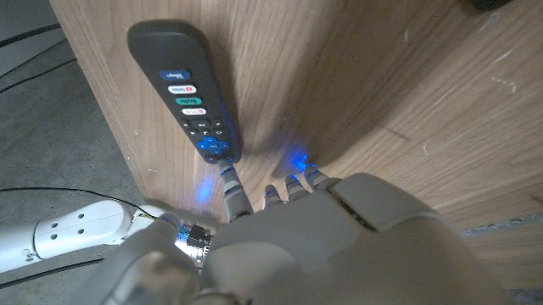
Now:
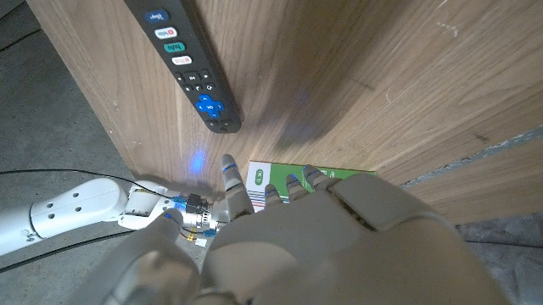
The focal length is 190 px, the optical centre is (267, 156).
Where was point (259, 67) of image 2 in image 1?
[284, 109]
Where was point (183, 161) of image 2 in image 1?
[195, 191]
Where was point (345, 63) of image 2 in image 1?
[379, 112]
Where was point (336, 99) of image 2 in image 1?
[365, 146]
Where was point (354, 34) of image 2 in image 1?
[392, 84]
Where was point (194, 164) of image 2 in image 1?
[203, 194]
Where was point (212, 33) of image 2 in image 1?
[239, 75]
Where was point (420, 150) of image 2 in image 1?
[460, 205]
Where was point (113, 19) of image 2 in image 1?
hidden
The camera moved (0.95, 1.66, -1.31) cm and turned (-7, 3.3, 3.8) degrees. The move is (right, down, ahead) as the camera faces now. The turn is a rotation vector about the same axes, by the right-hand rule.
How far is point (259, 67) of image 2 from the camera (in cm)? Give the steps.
In image 1: (284, 109)
Lens distortion: small, but non-square pixels can throw off triangulation
Estimated depth ≈ 16.8 cm
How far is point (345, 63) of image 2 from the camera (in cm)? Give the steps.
In image 1: (379, 112)
Lens distortion: small, but non-square pixels can throw off triangulation
Estimated depth ≈ 15.6 cm
